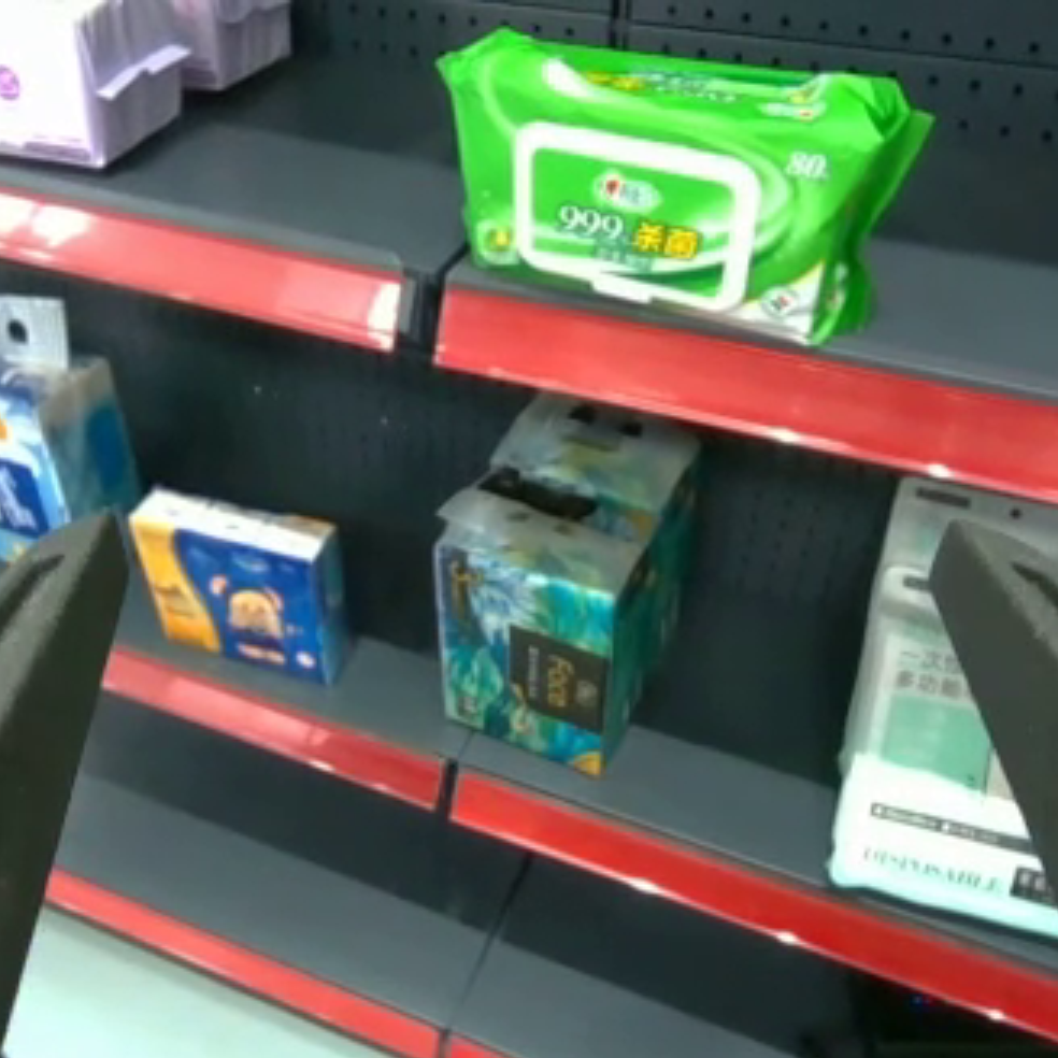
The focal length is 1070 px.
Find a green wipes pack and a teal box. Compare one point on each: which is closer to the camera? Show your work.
Green wipes pack: pixel (685, 182), depth ≈ 45.1 cm
Teal box: pixel (30, 433), depth ≈ 79.9 cm
Comparison: 45.1 < 79.9
Answer: green wipes pack
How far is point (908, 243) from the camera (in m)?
0.567
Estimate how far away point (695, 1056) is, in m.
0.974
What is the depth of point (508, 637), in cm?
72.1
